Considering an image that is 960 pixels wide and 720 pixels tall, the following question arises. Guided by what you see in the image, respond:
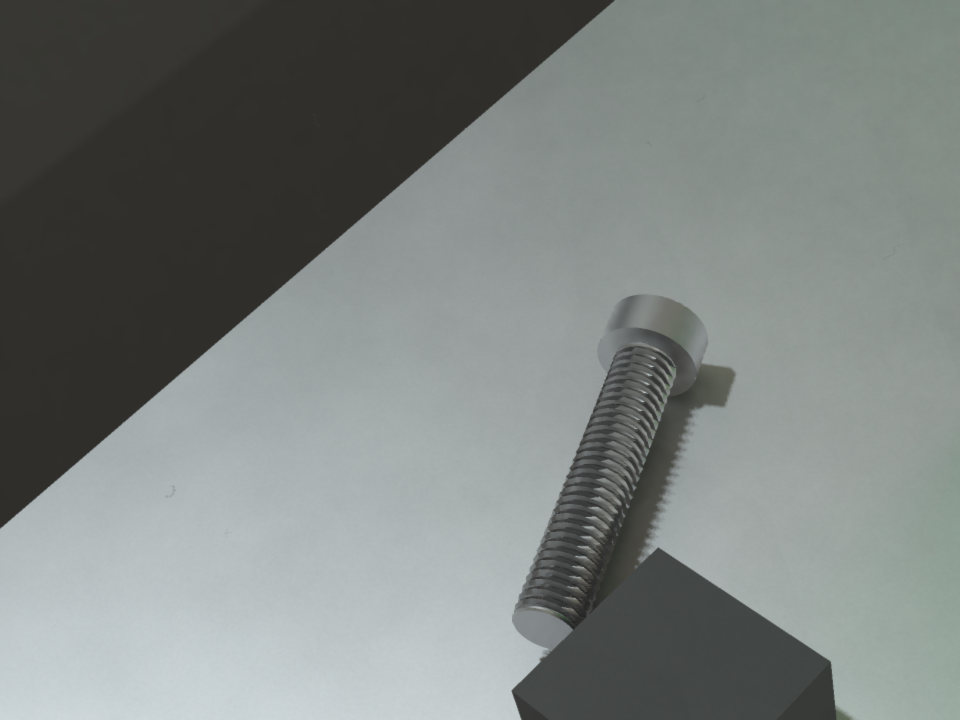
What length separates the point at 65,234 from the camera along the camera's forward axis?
76.1 centimetres

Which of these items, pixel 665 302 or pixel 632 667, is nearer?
pixel 632 667

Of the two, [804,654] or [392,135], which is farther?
[392,135]

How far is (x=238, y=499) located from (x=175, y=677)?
0.05 meters

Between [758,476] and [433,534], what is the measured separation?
7.8cm

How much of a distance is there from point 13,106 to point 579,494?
402mm

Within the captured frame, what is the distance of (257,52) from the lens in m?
0.80

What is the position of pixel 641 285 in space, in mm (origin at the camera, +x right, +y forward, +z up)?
(42, 464, 19)

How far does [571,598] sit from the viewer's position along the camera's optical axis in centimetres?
38.1

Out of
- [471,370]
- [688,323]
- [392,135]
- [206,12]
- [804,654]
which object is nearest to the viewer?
[804,654]

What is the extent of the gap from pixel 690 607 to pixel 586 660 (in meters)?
0.02

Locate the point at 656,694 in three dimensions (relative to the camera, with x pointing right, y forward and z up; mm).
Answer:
(35, 354, -66)

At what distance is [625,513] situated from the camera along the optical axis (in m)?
0.40

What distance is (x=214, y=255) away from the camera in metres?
0.83

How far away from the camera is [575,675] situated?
36.0cm

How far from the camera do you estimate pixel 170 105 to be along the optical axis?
774mm

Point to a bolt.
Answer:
[609,460]

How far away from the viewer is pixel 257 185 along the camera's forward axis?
0.83 m
